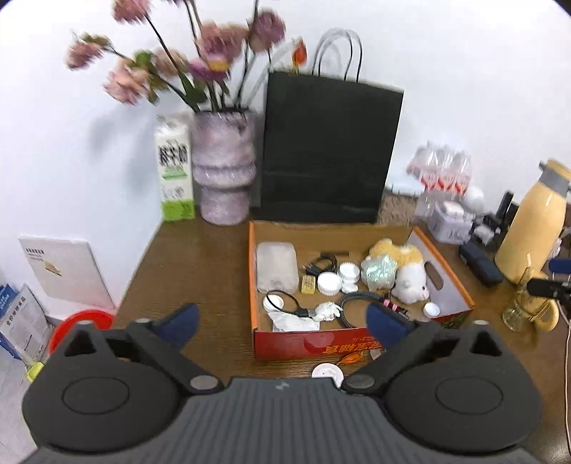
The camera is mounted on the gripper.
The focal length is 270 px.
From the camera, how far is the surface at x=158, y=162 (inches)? Around 19.1 in
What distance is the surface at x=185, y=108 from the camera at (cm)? Around 51.9 cm
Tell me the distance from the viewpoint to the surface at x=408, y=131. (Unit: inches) Around 22.3 in
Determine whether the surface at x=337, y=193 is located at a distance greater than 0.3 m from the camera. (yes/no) Yes
